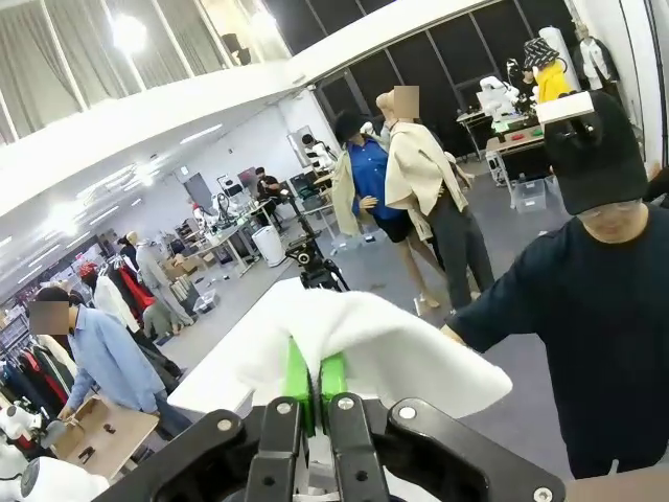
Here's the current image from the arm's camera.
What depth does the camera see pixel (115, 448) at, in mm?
1577 millimetres
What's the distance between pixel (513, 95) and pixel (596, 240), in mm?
3992 millimetres
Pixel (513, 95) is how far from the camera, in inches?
147 inches
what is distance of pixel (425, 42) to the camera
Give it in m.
5.26 metres
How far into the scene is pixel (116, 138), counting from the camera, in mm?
3604 millimetres
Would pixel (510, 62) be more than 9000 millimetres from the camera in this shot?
nope
